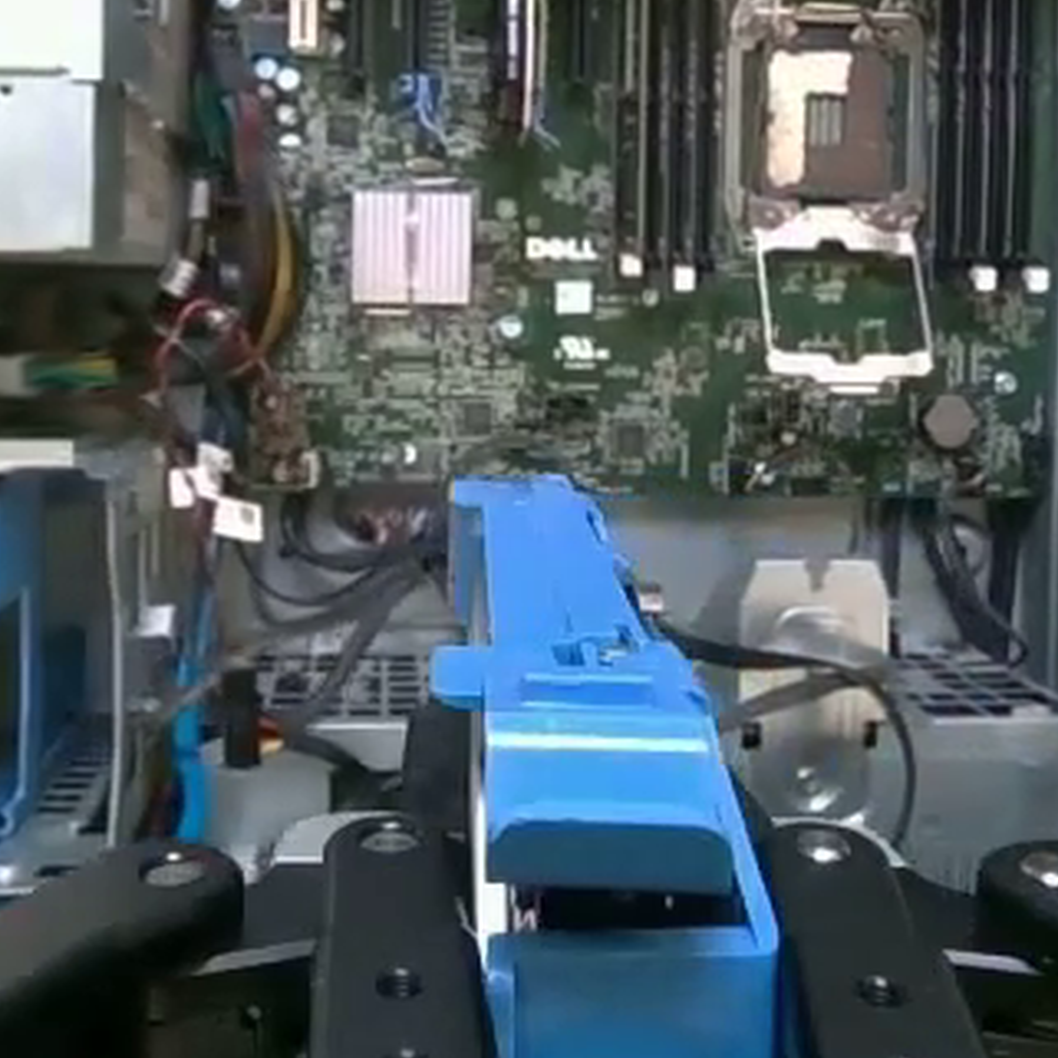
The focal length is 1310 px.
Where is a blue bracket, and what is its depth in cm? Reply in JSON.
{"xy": [604, 763], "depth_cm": 10.4}
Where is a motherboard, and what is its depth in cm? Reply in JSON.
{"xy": [634, 47], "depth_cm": 49.3}
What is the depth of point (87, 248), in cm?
34.1
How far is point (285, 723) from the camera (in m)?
0.425
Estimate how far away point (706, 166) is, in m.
0.496
